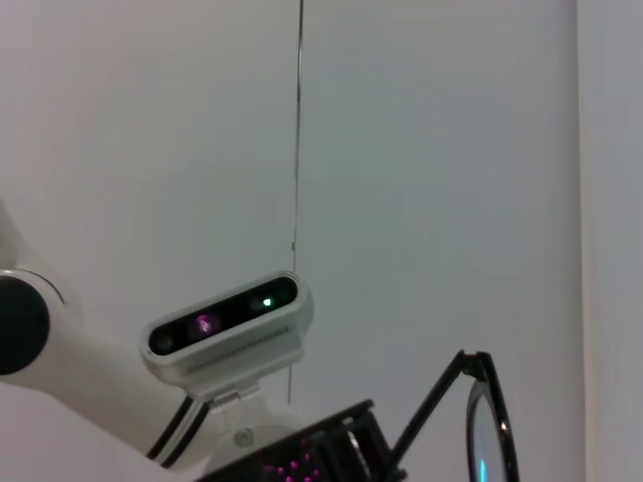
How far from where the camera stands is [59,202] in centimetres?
72.3

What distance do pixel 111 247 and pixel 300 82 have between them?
0.970 ft

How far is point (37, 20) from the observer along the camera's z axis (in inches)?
28.35

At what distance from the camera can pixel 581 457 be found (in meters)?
0.744

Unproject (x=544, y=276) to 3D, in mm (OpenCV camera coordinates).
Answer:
(262, 41, 743)

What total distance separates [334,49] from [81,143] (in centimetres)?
31.7

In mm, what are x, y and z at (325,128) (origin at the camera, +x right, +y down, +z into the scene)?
(-4, -136, 723)

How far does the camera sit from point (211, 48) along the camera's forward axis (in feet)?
2.375

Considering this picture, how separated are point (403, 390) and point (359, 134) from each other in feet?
1.031

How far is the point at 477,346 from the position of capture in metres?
0.738

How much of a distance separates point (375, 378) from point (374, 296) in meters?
0.099

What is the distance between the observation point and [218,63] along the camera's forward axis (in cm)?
72.4

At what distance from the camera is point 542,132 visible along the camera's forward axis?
0.738 metres

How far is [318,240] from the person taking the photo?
733 mm

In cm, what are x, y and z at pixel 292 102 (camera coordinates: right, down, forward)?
(-4.2, -16.8, 73.0)

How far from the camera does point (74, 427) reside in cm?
71.2

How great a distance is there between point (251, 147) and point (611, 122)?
40.7 centimetres

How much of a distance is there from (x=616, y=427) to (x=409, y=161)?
39.1cm
